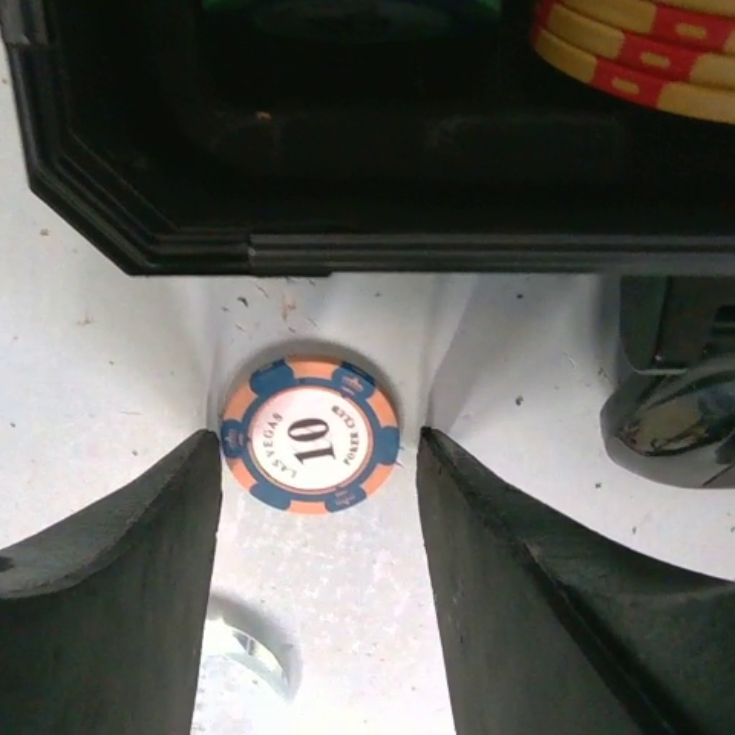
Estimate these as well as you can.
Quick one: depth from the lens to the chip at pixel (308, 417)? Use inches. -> Approximately 5.8 inches.
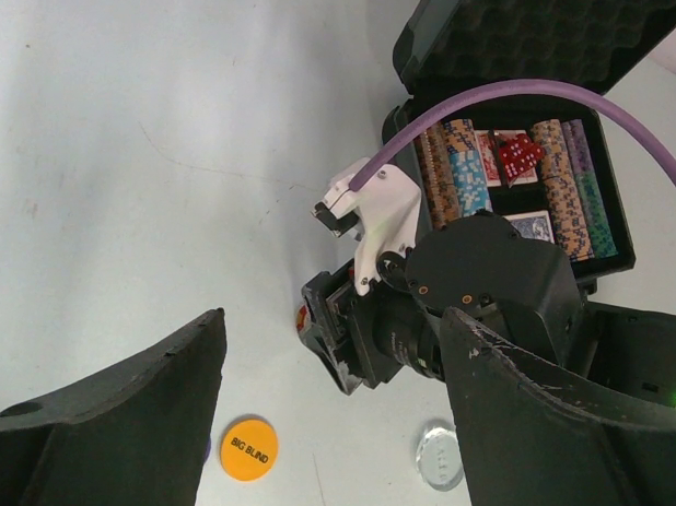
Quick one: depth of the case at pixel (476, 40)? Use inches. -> Approximately 17.2 inches.
